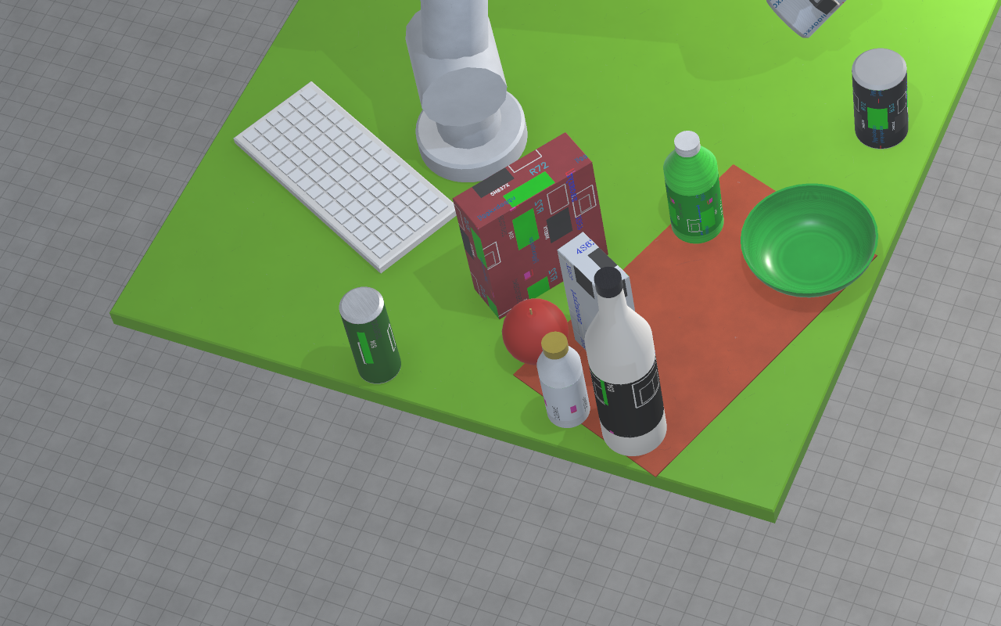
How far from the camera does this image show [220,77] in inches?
194.58

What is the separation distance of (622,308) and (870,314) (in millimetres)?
1462

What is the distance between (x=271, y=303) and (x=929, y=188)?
4.939 feet

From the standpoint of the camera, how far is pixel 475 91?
341.2 cm

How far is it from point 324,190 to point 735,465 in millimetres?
665

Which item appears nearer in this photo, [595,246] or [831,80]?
[595,246]

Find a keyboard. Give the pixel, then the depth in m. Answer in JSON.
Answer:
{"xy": [346, 176], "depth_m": 3.547}

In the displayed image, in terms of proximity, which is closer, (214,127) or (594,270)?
(594,270)

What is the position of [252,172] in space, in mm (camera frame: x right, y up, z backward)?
(-316, 179, -3593)

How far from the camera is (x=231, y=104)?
4903 mm

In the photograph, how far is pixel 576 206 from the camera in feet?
10.948

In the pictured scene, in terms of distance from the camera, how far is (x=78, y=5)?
5091mm

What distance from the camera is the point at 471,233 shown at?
330.0cm

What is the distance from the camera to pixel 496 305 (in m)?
3.383

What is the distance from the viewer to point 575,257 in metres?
3.213

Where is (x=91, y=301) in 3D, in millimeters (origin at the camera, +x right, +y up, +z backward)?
(-682, 19, -4692)

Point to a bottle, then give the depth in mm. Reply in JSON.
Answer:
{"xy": [562, 382], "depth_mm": 3223}

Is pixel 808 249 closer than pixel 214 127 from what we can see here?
Yes

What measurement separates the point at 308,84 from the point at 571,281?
1.901 ft
